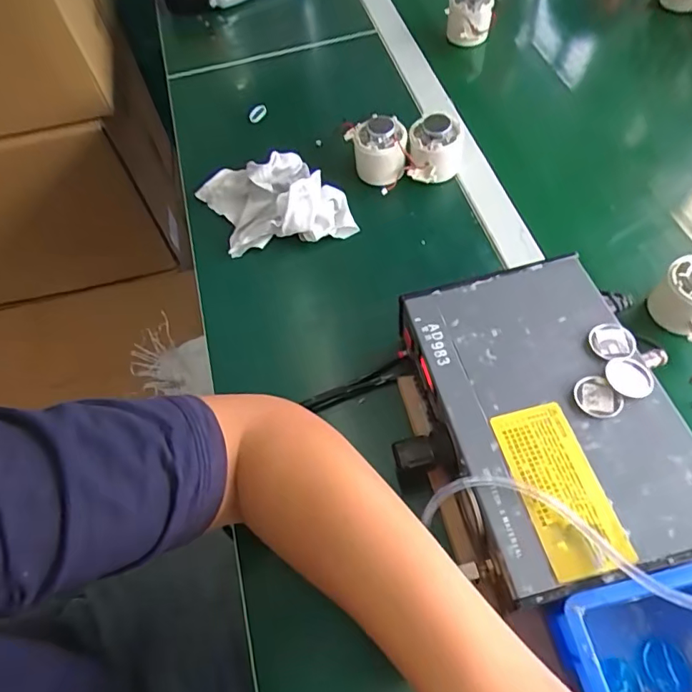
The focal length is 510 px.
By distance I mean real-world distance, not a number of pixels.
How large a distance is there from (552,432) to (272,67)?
2.113 ft

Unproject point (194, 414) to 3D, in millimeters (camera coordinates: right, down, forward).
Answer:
(-96, 44, 322)

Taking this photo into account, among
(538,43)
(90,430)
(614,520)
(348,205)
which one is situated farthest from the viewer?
(538,43)

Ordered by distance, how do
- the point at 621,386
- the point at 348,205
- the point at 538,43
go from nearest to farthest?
the point at 621,386 → the point at 348,205 → the point at 538,43

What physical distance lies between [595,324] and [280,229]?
12.14 inches

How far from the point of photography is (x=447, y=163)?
0.531 meters

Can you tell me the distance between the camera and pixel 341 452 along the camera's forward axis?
0.325 meters

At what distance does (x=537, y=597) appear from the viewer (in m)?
0.293

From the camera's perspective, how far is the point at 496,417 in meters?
0.354

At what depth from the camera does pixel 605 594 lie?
29.3cm

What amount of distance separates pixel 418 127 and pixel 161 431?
15.66 inches

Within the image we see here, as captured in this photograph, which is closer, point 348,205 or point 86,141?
point 348,205

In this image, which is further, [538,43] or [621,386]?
[538,43]

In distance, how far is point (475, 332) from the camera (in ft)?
1.282

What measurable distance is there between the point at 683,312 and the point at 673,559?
23.1 centimetres

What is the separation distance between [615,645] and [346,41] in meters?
0.736

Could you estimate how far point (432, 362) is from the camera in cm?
38.3

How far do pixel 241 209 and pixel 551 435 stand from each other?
0.390m

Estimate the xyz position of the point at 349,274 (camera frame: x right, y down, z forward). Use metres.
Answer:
(0.003, -0.074, 0.522)

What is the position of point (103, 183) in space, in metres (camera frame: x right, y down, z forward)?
(-0.415, -0.278, 0.865)

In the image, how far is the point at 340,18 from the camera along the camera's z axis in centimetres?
65.1

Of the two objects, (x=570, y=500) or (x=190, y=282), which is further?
(x=190, y=282)

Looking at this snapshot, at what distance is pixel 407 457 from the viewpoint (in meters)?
0.366
